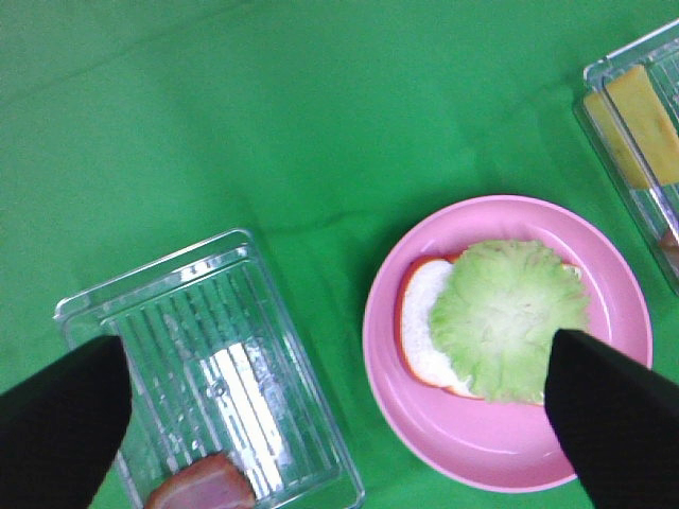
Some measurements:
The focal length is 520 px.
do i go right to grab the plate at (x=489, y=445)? Yes
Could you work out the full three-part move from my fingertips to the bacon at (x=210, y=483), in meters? left 0.085, then down 0.220, then forward 0.180
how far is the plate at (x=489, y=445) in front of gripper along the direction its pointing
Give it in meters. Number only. 0.199
